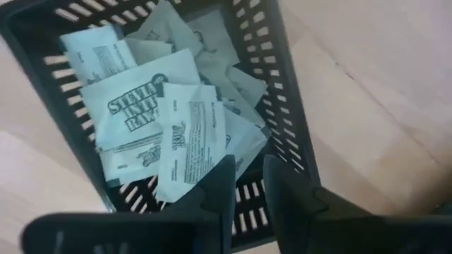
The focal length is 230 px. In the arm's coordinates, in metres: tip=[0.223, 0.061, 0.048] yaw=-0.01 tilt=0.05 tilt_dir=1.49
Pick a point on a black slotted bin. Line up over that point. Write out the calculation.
Black slotted bin: pixel (37, 20)
Spot straight below the gripper: (243, 145)
Gap right in the image ≈ -0.093 m
Gap up in the image ≈ 0.064 m
Image right, in the arm's axes = (cos(yaw), sin(yaw)) = (cos(-0.01), sin(-0.01)) = (1.000, -0.010)
Image up, in the arm's axes = (-sin(yaw), cos(yaw)) = (0.010, 1.000)
Move = gap right × image right + gap up × image up = -0.093 × (1.000, -0.010) + 0.064 × (0.010, 1.000) = (-0.092, 0.065) m
New position = tip + move = (0.223, 0.061) + (-0.092, 0.065) = (0.131, 0.126) m
Length of the move = √((-0.092)² + 0.065²) = 0.113 m
Already lined up (within 0.02 m)? 0.113 ≥ 0.02, so no
